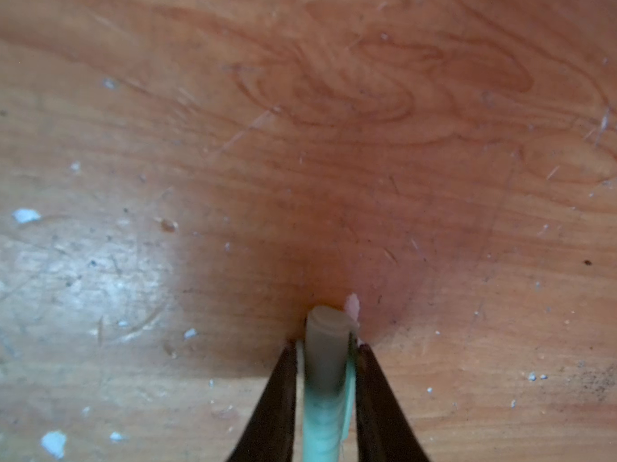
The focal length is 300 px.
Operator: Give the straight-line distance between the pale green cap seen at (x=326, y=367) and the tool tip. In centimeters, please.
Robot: 0.5 centimeters
